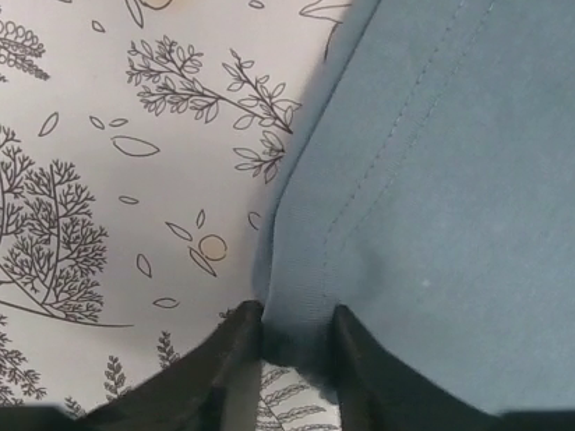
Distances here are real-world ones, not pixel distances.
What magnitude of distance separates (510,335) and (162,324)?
95 millimetres

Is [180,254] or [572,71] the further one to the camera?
[180,254]

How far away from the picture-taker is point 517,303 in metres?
0.141

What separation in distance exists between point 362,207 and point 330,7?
0.046m

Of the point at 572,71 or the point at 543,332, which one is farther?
the point at 543,332

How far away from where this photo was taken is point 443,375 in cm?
14.9

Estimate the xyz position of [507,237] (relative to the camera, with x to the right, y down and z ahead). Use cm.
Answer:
(5.5, 0.6, 13.6)

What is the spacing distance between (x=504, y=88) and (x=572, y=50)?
0.016 metres

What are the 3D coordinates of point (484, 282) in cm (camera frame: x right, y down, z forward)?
(5.1, 1.7, 13.9)

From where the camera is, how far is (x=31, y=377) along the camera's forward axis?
15.8cm

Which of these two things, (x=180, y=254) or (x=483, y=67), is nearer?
(x=483, y=67)

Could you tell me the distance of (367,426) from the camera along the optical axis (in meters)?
0.069

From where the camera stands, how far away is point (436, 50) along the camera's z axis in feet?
0.403

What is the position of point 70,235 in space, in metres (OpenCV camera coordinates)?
(-0.056, 0.005, 0.143)

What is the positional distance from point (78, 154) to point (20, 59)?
0.080 ft

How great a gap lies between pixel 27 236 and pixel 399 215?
0.315ft

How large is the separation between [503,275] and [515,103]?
4.3 centimetres

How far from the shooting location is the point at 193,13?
12.5 cm

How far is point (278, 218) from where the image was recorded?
137mm

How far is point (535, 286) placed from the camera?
0.140 m

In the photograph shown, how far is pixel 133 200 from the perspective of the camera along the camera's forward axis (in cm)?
14.0
